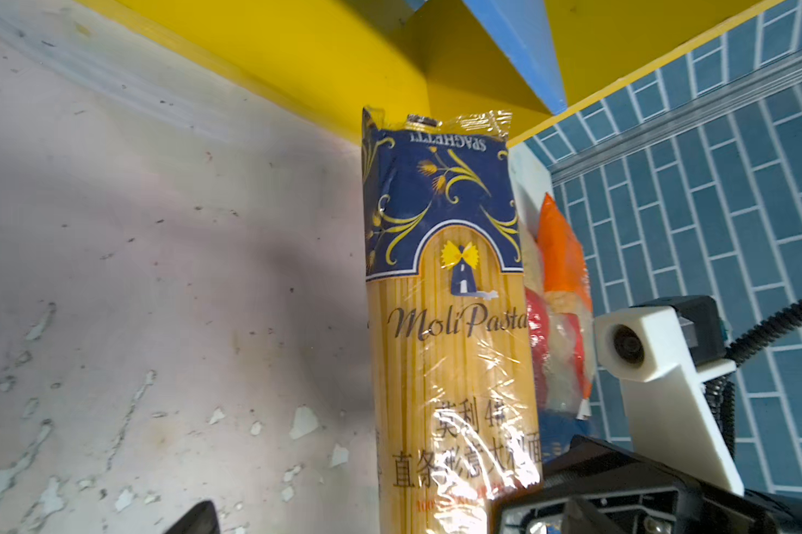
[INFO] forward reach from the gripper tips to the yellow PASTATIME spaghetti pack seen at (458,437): 4.9 centimetres
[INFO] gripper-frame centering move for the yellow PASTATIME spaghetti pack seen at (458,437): right by 3.0 centimetres, down by 2.5 centimetres
